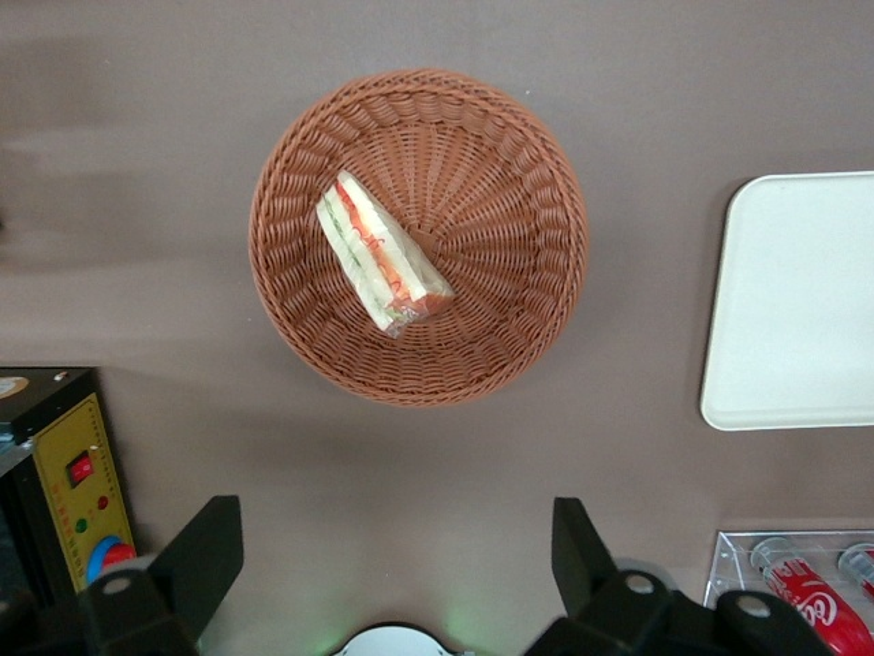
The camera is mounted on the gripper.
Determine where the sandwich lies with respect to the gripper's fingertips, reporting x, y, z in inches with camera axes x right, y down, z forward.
(-1.4, -4.6, 10.0)
